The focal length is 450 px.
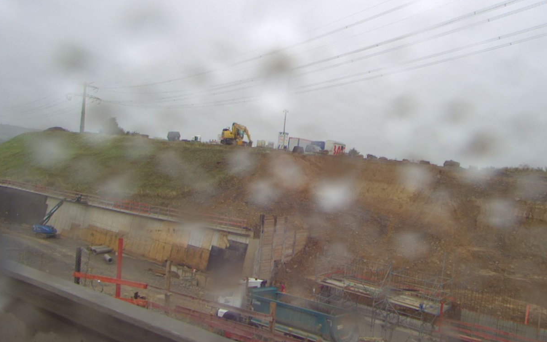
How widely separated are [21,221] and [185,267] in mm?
45044

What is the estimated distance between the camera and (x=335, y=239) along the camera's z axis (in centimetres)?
5280

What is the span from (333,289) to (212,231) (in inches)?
616

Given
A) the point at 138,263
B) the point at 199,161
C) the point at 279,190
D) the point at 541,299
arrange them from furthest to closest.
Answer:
1. the point at 199,161
2. the point at 279,190
3. the point at 138,263
4. the point at 541,299

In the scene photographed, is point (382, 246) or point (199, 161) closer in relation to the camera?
point (382, 246)

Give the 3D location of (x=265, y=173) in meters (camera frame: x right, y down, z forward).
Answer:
(-1.11, 0.36, 58.40)

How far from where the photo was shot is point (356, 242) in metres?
52.3

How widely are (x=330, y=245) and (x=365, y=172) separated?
15.4 m

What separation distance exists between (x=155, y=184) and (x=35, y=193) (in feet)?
81.4

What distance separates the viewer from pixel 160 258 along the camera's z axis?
171ft

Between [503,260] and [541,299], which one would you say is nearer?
[541,299]

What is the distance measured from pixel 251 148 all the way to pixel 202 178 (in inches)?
364

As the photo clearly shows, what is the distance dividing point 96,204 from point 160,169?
38.0 feet

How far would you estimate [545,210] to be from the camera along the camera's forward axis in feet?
166

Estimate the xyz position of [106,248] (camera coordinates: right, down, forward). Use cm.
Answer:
(-2073, 925, 5604)

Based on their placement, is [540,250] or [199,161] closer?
[540,250]

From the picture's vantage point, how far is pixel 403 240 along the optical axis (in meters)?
50.0

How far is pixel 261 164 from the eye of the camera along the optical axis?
61.7 meters

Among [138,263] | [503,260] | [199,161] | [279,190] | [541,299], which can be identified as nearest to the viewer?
[541,299]

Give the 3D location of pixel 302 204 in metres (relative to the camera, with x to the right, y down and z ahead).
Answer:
(3.59, 3.97, 54.54)

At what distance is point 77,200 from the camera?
63.7 m

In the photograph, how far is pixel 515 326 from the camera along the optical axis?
103 feet

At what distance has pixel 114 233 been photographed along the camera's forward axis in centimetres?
5889
